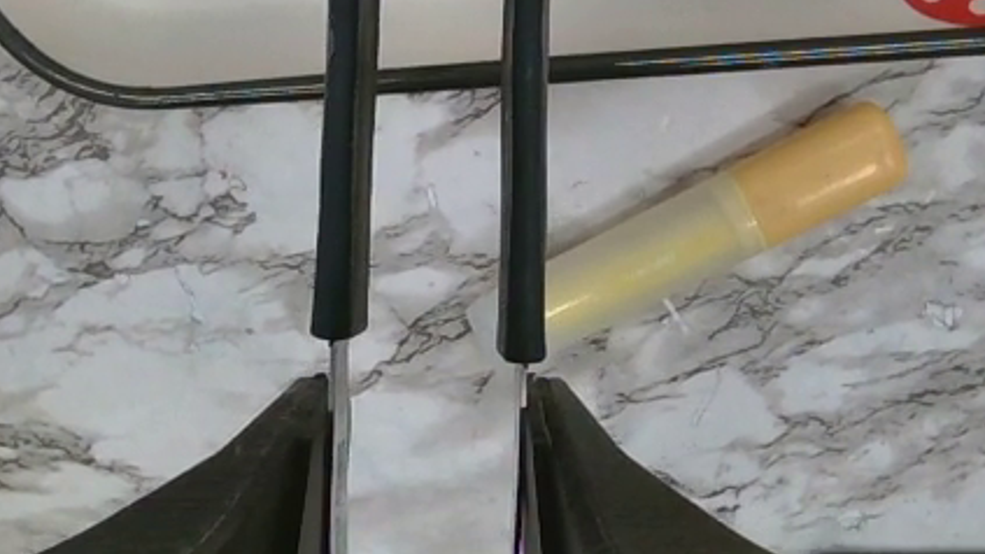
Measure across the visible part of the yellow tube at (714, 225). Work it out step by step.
Actual size ≈ 2.3 cm
Edge pixels: (694, 183), (734, 264)
Size in pixels = √((734 − 694)² + (264 − 183)²) = 90 px
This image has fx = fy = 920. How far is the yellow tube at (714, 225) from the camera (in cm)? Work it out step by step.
Depth = focal length × actual size ÷ size in pixels = 920 × 2.3 ÷ 90 = 23.5 cm
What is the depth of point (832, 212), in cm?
23.1
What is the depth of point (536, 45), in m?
0.129
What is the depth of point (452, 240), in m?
0.251
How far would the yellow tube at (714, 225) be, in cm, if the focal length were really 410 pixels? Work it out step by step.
Depth = focal length × actual size ÷ size in pixels = 410 × 2.3 ÷ 90 = 10.5 cm
